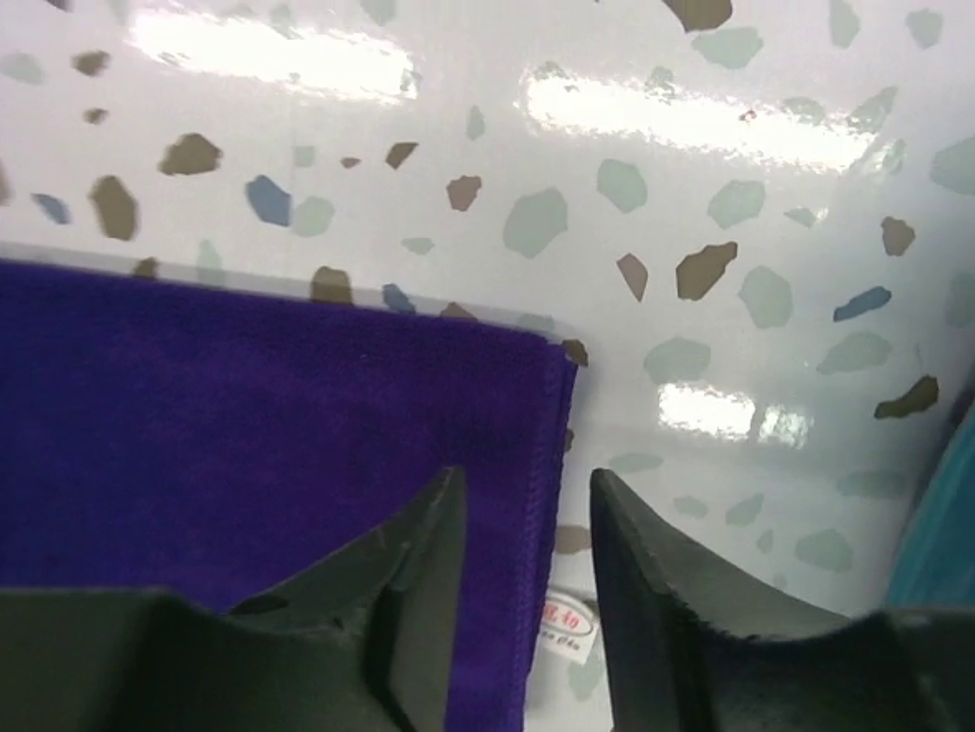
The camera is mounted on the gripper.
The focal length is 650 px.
Operator: How far forward, along the gripper's axis, is the white label tag at (569, 620) from the tips of the jaws in cm?
Robot: 0.7 centimeters more.
Operator: Left or right of the gripper: the white label tag at (569, 620)?
Robot: The answer is right.
Operator: quick check: the towel at (194, 438) left or right of the tool tip
Robot: I'd say left.
